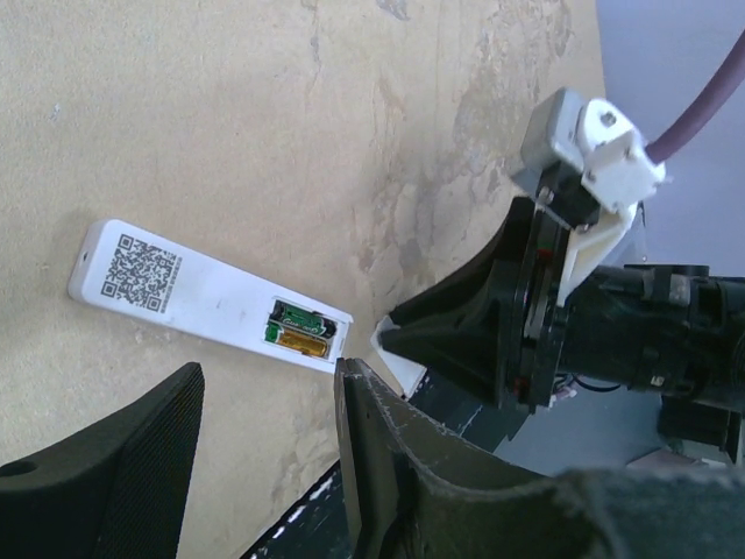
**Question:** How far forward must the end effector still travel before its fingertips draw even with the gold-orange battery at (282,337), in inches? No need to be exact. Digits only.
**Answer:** 3

